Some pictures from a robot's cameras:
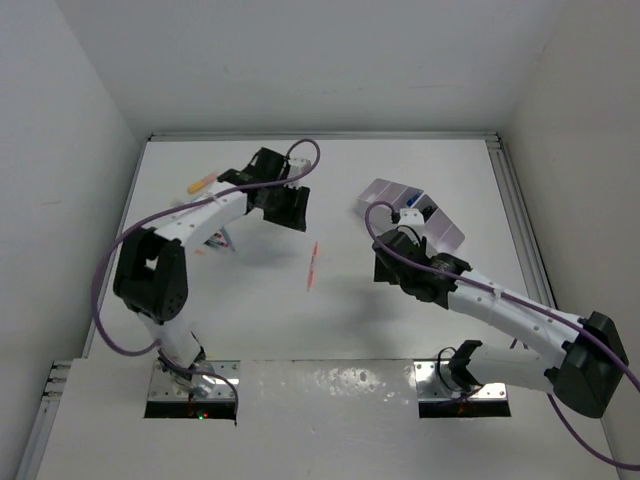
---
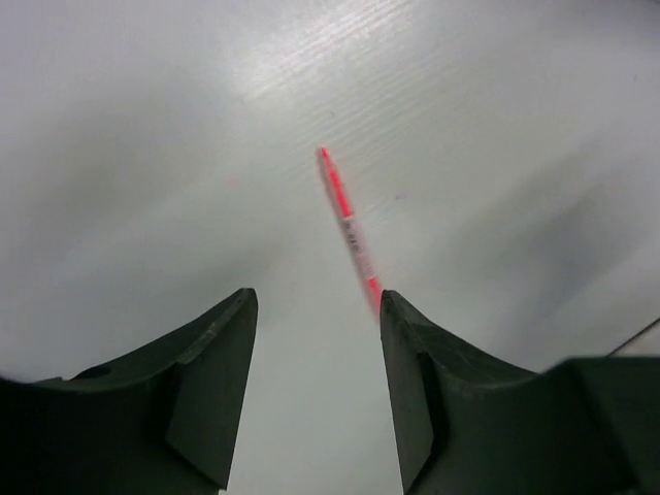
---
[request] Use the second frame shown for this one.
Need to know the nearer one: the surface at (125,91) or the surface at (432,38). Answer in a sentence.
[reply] The surface at (125,91) is in front.
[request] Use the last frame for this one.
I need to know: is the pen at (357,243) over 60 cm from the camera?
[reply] no
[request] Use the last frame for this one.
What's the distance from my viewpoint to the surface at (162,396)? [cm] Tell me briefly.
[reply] 6.8 cm, roughly.
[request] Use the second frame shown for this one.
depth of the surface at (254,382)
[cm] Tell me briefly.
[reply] About 28.4 cm.
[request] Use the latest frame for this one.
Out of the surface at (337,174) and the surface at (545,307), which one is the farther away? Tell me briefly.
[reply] Farther: the surface at (545,307)
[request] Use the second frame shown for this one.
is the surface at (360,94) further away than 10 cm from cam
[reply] yes
